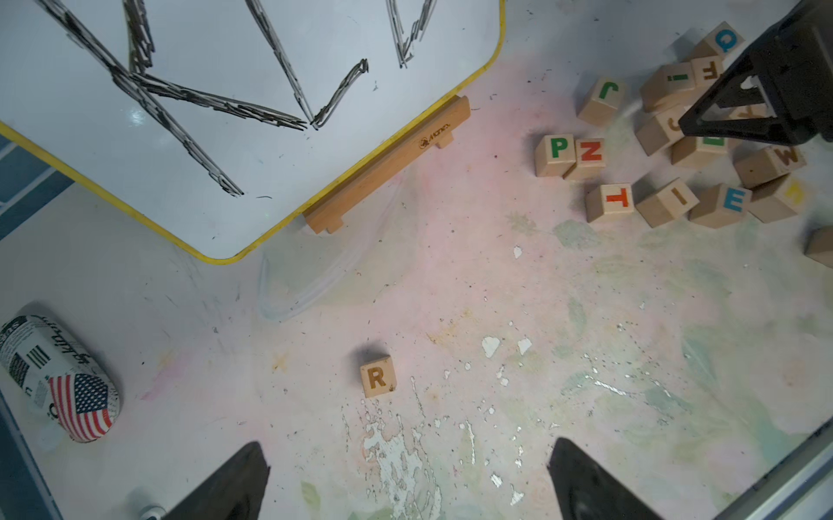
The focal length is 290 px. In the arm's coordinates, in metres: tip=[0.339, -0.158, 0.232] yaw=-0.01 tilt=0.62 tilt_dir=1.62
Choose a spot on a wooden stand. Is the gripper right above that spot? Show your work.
Wooden stand: pixel (432, 132)
Spot straight below the gripper: (417, 359)
Offset right in the image: about 0.018 m
Offset up in the image: about 0.205 m
Image right, in the arm's axes = (cos(yaw), sin(yaw)) = (cos(-0.01), sin(-0.01)) = (1.000, -0.010)
Image up, in the arm's axes = (-sin(yaw), cos(yaw)) = (0.010, 1.000)
Move = offset right * image right + offset up * image up = 0.018 * (1.000, -0.010) + 0.205 * (0.010, 1.000) = (0.020, 0.205) m
New position = tip + move = (0.339, -0.158) + (0.020, 0.205) = (0.359, 0.047) m
Length of the move = sqrt(0.020^2 + 0.205^2) = 0.206 m
Lined up (within 0.02 m)? 0.206 >= 0.02, so no
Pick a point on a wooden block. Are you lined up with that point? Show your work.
Wooden block: pixel (721, 208)
Spot straight below the gripper: (417, 359)
Offset right in the image: about 0.297 m
Offset up in the image: about 0.137 m
Image right, in the arm's axes = (cos(yaw), sin(yaw)) = (cos(-0.01), sin(-0.01)) = (1.000, -0.010)
Image up, in the arm's axes = (-sin(yaw), cos(yaw)) = (0.010, 1.000)
Move = offset right * image right + offset up * image up = 0.297 * (1.000, -0.010) + 0.137 * (0.010, 1.000) = (0.298, 0.134) m
New position = tip + move = (0.339, -0.158) + (0.298, 0.134) = (0.637, -0.024) m
Length of the move = sqrt(0.298^2 + 0.134^2) = 0.327 m
Lined up (within 0.02 m)? 0.327 >= 0.02, so no
